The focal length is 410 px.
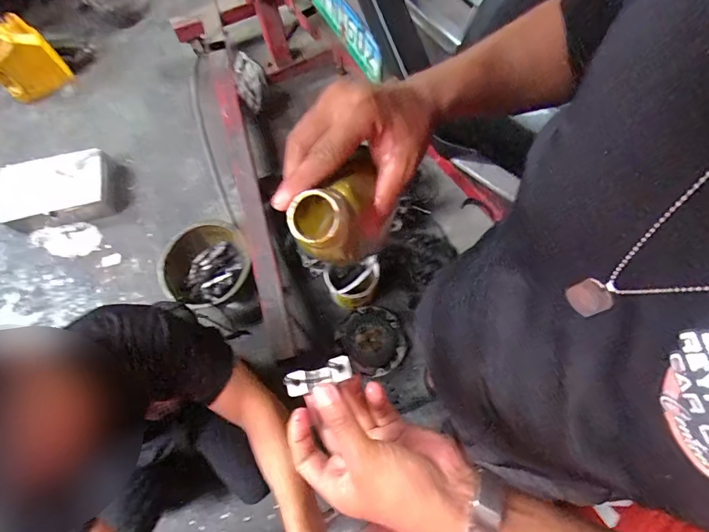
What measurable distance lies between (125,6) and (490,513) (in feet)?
7.521

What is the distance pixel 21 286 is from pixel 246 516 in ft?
4.121

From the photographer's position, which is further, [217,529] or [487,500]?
[217,529]

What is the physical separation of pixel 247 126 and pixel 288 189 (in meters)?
1.482

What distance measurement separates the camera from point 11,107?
76.17 inches

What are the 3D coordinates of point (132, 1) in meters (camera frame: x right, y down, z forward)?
(-0.971, -1.157, 1.780)

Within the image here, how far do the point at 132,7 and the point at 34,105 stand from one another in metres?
0.689

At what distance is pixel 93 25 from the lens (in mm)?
1856

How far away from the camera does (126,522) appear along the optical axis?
1035 mm

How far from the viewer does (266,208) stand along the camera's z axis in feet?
5.431

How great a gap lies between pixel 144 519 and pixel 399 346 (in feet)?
2.966

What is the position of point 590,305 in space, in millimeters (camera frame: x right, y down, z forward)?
(155, 26, 268)

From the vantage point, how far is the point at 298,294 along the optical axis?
4.816 ft

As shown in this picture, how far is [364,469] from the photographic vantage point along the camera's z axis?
0.275m

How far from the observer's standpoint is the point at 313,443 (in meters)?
0.331

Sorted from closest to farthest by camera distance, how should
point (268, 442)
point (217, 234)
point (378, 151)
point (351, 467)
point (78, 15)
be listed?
point (351, 467) → point (378, 151) → point (268, 442) → point (217, 234) → point (78, 15)

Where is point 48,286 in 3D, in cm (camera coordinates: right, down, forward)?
(-120.7, 8.2, 160.9)

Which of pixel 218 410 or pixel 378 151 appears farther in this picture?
pixel 218 410

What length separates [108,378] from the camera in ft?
2.451

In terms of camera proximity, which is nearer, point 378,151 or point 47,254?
point 378,151

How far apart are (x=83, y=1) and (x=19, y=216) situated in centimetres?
98.7

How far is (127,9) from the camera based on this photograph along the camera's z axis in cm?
182.5

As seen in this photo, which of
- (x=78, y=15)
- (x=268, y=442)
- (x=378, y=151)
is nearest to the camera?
(x=378, y=151)
